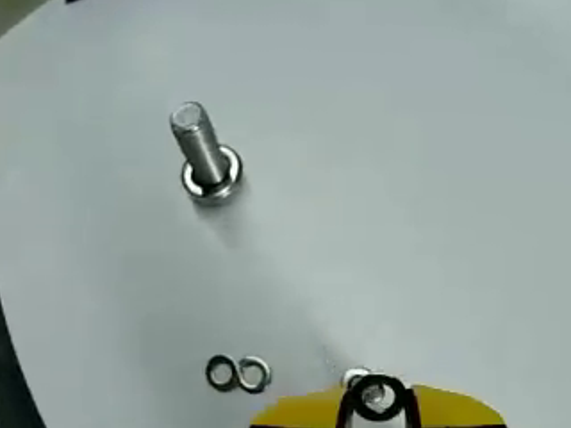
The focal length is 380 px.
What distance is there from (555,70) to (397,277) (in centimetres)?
25.2

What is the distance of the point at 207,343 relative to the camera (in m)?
0.195

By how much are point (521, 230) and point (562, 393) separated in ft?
0.351

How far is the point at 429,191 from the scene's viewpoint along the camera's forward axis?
0.719ft

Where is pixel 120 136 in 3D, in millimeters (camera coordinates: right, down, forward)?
(-126, -57, 261)

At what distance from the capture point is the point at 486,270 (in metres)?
0.195

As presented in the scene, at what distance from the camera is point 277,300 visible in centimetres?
20.1

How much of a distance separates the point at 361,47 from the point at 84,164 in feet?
0.762

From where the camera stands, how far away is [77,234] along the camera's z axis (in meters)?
0.231

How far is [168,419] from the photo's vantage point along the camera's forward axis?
0.586 ft

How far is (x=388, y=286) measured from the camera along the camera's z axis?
7.79 inches

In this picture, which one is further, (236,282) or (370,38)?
(370,38)

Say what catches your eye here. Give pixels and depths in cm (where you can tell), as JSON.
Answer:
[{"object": "stud", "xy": [198, 154], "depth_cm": 19.0}, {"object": "spare washers", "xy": [238, 373], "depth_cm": 18.6}, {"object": "washer", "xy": [377, 396]}]

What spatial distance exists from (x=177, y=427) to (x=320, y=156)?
18.3cm

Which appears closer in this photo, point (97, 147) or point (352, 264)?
point (352, 264)

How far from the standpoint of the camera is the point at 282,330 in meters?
0.194

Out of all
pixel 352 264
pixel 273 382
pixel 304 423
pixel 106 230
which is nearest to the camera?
pixel 304 423

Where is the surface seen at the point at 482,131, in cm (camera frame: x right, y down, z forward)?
(13.7, -6.0, 23.5)
